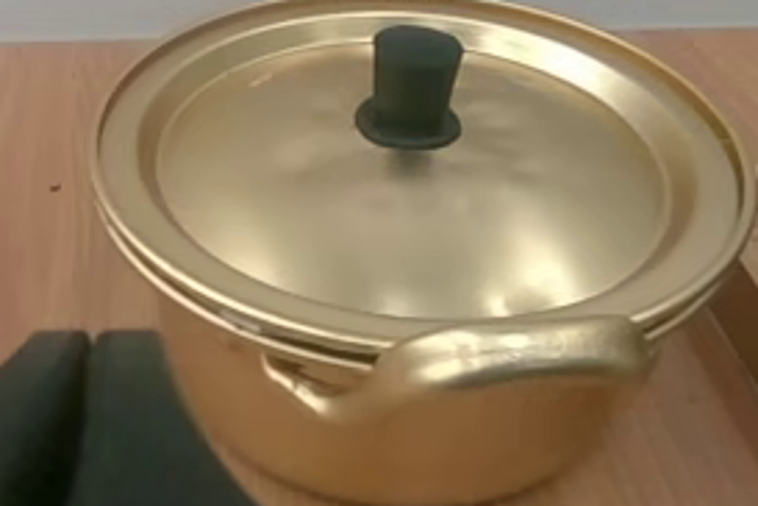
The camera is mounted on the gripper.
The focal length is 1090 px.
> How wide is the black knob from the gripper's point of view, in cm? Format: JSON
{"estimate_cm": 2.0}
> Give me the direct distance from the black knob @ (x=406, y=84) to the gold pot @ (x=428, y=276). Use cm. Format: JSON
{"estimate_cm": 5.1}
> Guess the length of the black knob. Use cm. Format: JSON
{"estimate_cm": 3.1}
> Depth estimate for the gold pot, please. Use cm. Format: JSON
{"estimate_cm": 24.5}
